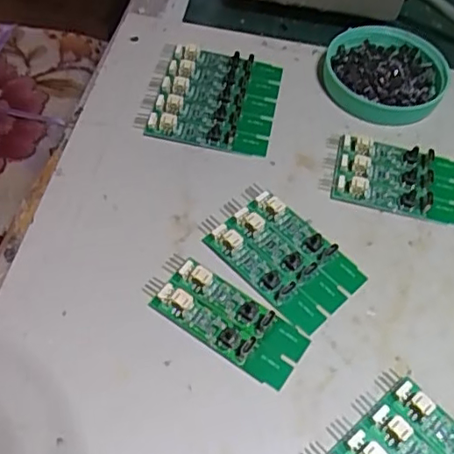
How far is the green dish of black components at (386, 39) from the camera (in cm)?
31.6
